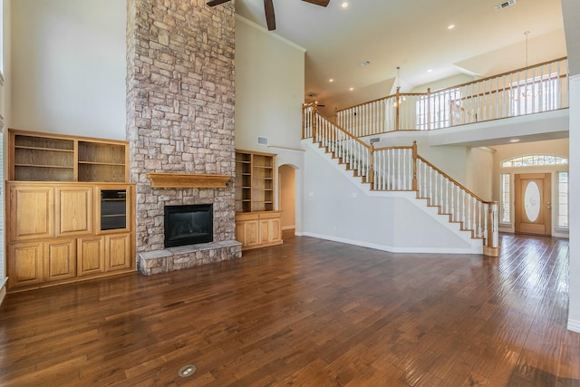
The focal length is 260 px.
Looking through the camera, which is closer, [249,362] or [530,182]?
[249,362]

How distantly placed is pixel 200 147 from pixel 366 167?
4.13 metres

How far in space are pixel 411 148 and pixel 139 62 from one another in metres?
5.75

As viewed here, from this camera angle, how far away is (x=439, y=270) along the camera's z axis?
4.57 metres

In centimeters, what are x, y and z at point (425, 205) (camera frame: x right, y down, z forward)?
(300, 26, 579)

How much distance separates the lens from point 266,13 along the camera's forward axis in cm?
470

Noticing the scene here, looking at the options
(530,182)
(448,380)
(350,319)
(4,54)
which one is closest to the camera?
(448,380)

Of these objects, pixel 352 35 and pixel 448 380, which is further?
pixel 352 35

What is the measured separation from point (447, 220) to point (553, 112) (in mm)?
3239

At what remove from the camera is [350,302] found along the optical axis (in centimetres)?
331

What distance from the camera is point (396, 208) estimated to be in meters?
5.96

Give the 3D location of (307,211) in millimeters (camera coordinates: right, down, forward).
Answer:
(541, 555, 7996)

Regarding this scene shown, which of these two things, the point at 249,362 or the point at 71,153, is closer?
the point at 249,362

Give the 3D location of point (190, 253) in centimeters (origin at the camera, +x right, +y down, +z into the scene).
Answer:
(-183, 110, 482)

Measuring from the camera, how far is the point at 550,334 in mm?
2570

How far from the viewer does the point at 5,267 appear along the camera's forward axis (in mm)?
3523

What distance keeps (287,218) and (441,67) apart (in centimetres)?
758

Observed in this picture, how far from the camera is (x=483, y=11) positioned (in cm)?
618

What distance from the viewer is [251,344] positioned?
2.39 m

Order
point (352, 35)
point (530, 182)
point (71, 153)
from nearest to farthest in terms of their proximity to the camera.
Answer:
point (71, 153) < point (352, 35) < point (530, 182)

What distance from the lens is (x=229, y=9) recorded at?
5719 mm

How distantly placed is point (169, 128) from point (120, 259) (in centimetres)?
250

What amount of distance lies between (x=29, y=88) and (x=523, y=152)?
503 inches
